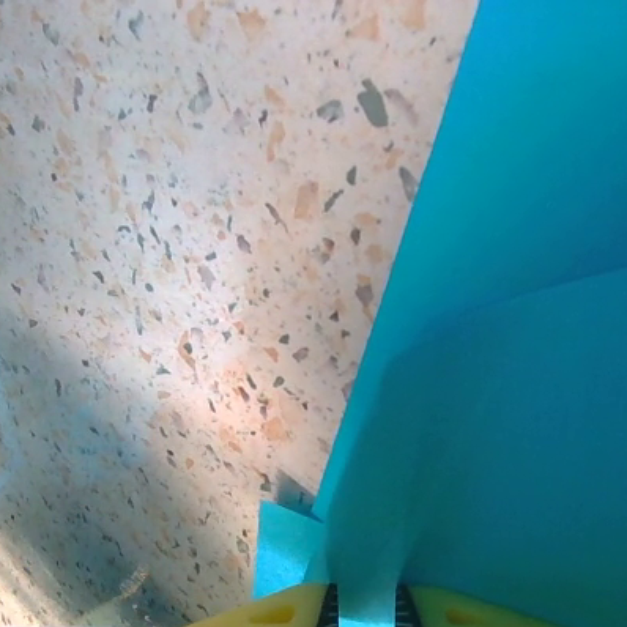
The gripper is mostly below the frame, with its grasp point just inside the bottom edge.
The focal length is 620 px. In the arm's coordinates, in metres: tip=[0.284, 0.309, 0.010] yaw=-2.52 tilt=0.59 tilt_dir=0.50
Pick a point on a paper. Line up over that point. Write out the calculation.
Paper: at (610, 363)
Spot straight below the gripper: (372, 610)
Error right in the image ≈ 0.028 m
Error up in the image ≈ 0.045 m
Image right, in the arm's axes = (cos(yaw), sin(yaw)) = (cos(-2.52), sin(-2.52)) = (-0.813, -0.582)
Image up, in the arm's axes = (-sin(yaw), cos(yaw)) = (0.582, -0.813)
Move = error right × image right + error up × image up = 0.028 × (-0.813, -0.582) + 0.045 × (0.582, -0.813) = (0.003, -0.053) m
Target = tip + move = (0.284, 0.309) + (0.003, -0.053) = (0.287, 0.256) m
Distance to move = √(0.003² + (-0.053)²) = 0.053 m
Lined up already (within 0.02 m)? 0.053 ≥ 0.02, so no
